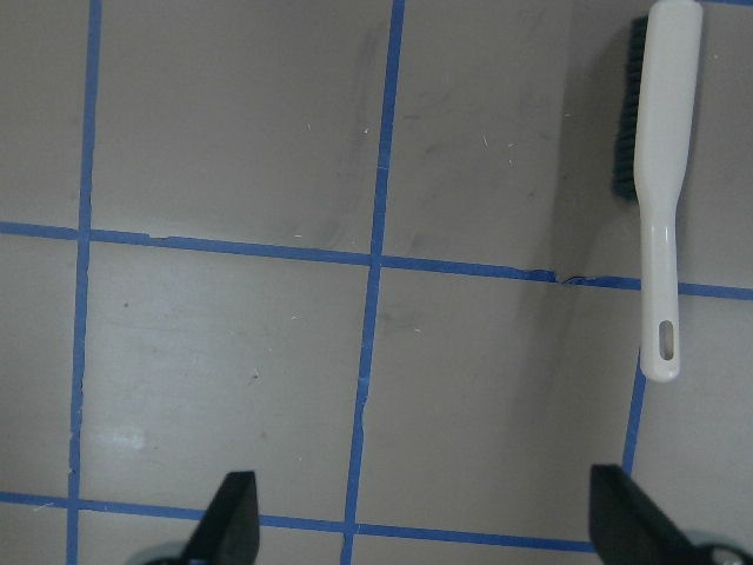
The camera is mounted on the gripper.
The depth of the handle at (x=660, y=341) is 14.9 in.
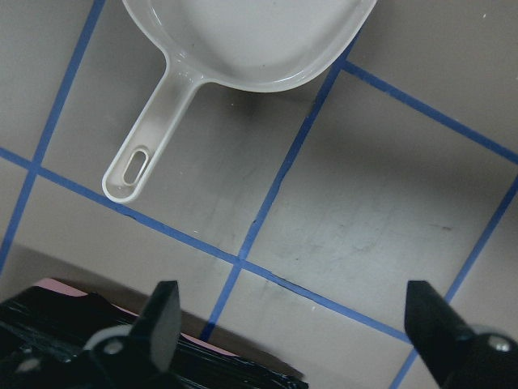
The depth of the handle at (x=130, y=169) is 13.8 in.
